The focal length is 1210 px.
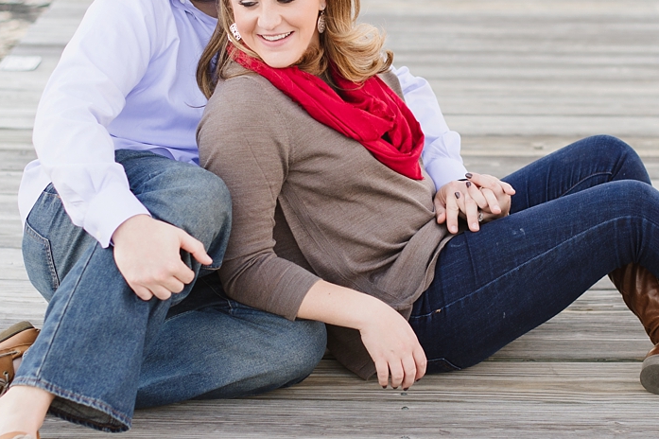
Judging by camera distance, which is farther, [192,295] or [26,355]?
[192,295]

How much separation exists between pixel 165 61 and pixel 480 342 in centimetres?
74

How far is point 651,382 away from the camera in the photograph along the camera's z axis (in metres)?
2.09

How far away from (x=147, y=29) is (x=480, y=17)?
282cm

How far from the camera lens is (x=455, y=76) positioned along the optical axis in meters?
4.07

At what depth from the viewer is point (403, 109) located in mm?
2168

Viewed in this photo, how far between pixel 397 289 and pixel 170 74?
55cm

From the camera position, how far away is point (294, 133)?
1.95m

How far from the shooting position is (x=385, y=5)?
4.82 m

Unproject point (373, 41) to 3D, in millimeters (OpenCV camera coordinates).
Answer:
(76, -304, 2051)

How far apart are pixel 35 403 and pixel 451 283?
27.8 inches

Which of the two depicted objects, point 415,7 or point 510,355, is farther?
point 415,7

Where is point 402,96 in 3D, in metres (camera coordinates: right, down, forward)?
(0.14, -0.24, 2.31)

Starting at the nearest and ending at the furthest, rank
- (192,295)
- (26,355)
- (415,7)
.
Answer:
(26,355) < (192,295) < (415,7)

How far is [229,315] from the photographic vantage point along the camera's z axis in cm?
206

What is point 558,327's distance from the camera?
240 centimetres

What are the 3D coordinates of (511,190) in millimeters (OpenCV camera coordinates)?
(332, -52, 2183)

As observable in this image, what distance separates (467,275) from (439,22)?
2.73m

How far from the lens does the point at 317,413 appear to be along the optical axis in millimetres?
2045

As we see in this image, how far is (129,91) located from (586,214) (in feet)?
2.65

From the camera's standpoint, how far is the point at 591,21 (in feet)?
15.3

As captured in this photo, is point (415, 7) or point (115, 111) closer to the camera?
point (115, 111)

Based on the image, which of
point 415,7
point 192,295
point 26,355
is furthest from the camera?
point 415,7
